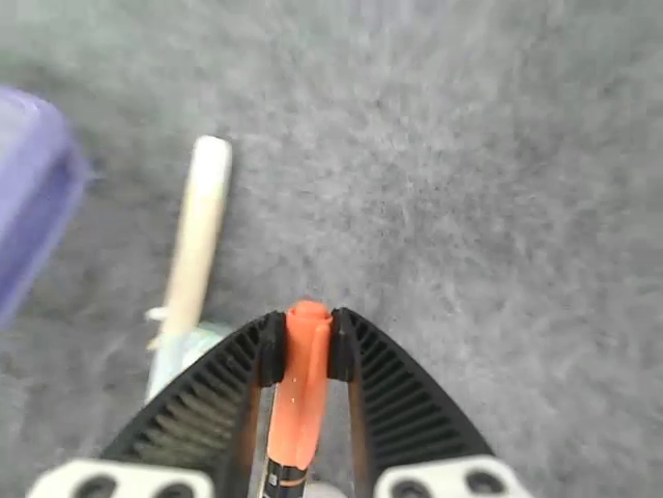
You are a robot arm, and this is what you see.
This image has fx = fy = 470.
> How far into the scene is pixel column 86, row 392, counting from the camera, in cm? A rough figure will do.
19
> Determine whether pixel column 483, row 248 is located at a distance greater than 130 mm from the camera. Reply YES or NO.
YES
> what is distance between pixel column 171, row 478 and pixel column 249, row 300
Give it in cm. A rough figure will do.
11
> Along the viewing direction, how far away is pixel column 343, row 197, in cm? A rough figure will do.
18
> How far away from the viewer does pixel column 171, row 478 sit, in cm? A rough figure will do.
7
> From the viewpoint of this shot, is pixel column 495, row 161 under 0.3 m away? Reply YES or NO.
YES
